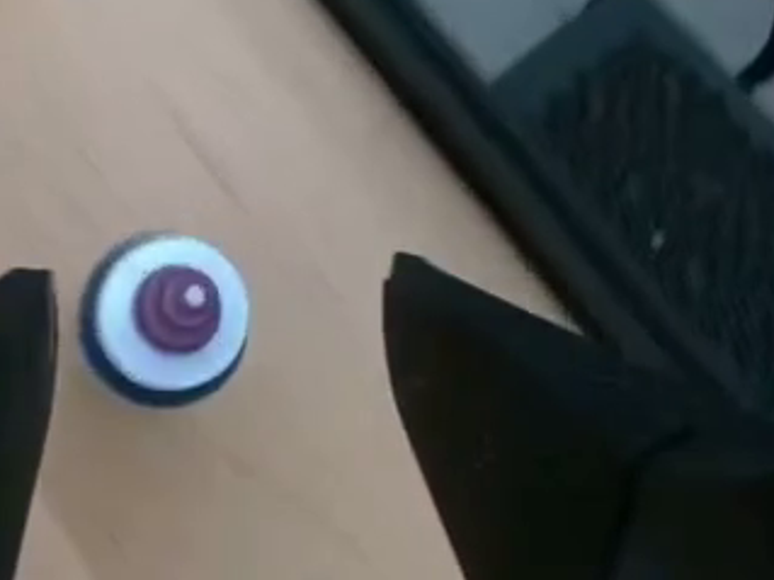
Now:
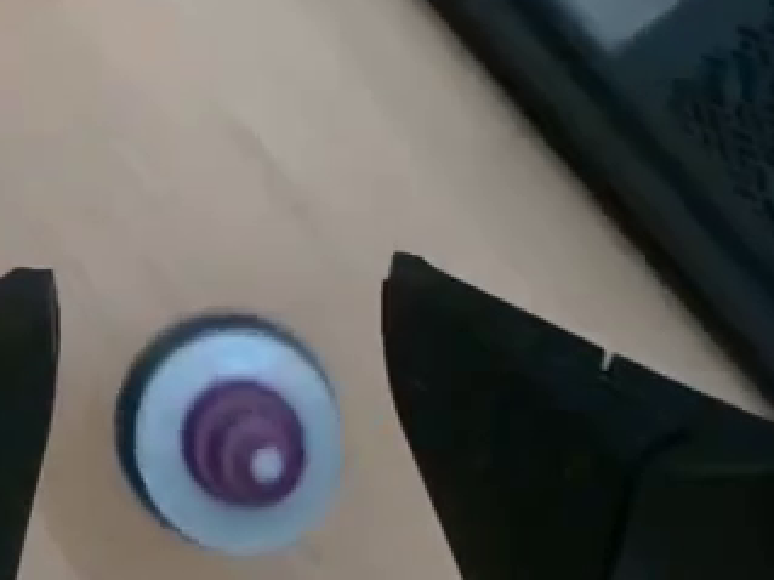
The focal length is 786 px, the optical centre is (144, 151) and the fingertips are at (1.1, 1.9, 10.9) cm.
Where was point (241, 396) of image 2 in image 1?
[175, 275]
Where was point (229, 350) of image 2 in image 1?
[164, 250]
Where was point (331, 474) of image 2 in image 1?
[243, 315]
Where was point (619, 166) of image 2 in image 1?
[494, 163]
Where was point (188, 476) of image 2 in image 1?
[140, 332]
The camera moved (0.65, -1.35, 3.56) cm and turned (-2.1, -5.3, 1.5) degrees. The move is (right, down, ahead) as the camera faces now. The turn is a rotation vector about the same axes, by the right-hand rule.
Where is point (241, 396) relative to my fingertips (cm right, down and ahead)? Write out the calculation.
In image 1: (175, 275)
Lens distortion: small
With the camera's turn undone = (175, 275) rotated by (2.1, 5.3, -1.5) degrees = (251, 245)
Shift in y = 245 − 396 = -151 px
Pixels from centre = 245 − 151 = 94 px
Depth = (focal length × move down − pixels from centre × move ahead) / shift = (786 × (-1.35) − 94 × 3.56) / (-151) = (-1061.1 − 334.64) / (-151) = -1395.74 / (-151) = 9.2 cm
Right of the camera = (x − centre x) × depth / focal length = (241 − 144) × 9.2 / 786 = 1.1 cm
Down from the camera = (y − centre y) × depth / focal length = (396 − 151) × 9.2 / 786 = 2.9 cm
Offset = (right, down, depth) − fingertips = (1.1, 2.9, 9.2) − (1.1, 1.9, 10.9) = (0.0, 1.0, -1.7) cm
Between the fingers? yes
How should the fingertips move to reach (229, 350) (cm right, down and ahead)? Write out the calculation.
In image 1: (164, 250)
Lens distortion: small
With the camera's turn undone = (164, 250) rotated by (2.1, 5.3, -1.5) degrees = (239, 220)
Shift in y = 220 − 350 = -130 px
Pixels from centre = 220 − 151 = 69 px
Depth = (focal length × move down − pixels from centre × move ahead) / shift = (786 × (-1.35) − 69 × 3.56) / (-130) = (-1061.1 − 245.64) / (-130) = -1306.74 / (-130) = 10.1 cm
Right of the camera = (x − centre x) × depth / focal length = (229 − 144) × 10.1 / 786 = 1.1 cm
Down from the camera = (y − centre y) × depth / focal length = (350 − 151) × 10.1 / 786 = 2.6 cm
Offset = (right, down, depth) − fingertips = (1.1, 2.6, 10.1) − (1.1, 1.9, 10.9) = (0.0, 0.7, -0.8) cm
Between the fingers? yes
